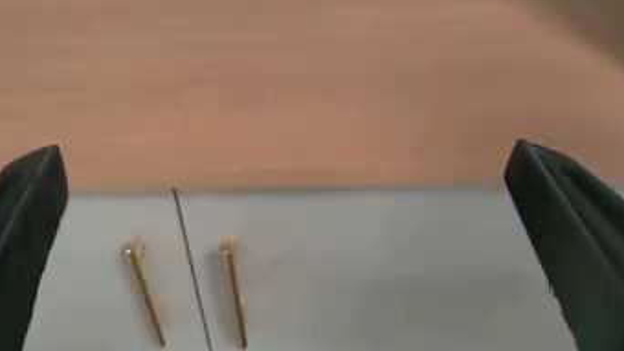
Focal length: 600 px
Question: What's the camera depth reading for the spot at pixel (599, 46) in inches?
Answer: 23.4

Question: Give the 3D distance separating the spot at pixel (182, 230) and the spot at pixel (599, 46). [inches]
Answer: 16.7

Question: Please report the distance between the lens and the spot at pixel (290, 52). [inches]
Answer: 22.8

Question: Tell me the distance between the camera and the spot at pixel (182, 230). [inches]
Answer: 20.0

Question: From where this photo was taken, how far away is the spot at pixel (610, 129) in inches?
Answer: 19.4

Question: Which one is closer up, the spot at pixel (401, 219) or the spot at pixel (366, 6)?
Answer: spot at pixel (401, 219)

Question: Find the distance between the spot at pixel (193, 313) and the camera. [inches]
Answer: 23.8

